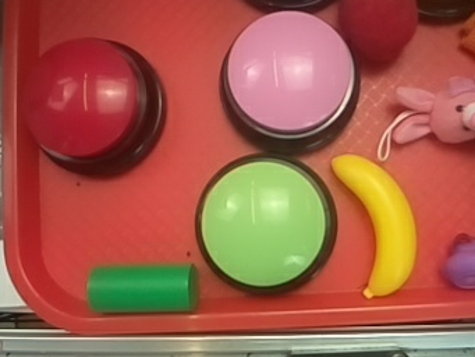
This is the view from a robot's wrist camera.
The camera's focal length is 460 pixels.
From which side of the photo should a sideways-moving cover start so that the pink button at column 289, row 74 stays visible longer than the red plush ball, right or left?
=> right
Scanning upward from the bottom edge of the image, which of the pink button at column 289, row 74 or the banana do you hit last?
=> the pink button
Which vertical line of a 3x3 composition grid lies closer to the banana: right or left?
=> right
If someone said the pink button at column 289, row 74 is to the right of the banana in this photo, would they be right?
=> no
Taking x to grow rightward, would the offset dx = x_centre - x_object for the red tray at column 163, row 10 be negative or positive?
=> positive
